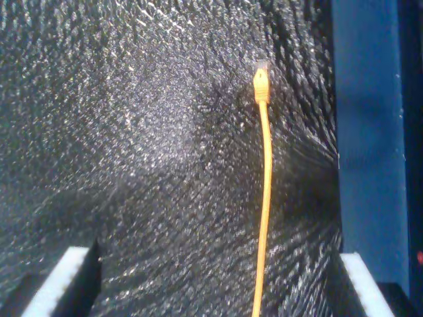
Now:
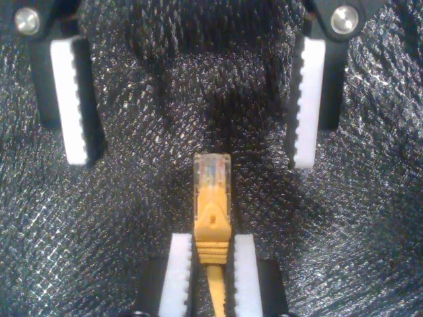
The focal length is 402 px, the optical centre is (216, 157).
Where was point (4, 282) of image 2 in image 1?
out of view
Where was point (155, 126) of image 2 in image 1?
out of view
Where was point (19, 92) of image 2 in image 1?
out of view
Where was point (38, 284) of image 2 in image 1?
out of view
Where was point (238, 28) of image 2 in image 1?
out of view
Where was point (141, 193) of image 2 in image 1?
out of view
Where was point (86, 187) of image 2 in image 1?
out of view
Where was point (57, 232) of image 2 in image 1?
out of view
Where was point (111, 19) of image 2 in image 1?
out of view
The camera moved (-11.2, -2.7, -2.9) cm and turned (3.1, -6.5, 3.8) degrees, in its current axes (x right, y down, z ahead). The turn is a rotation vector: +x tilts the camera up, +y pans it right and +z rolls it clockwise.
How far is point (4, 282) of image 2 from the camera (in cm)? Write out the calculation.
Match in image 1: out of view, so can't triangulate
Depth ≈ 40.6 cm
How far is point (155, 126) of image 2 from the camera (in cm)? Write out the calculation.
Match in image 1: out of view, so can't triangulate
Depth ≈ 39.3 cm
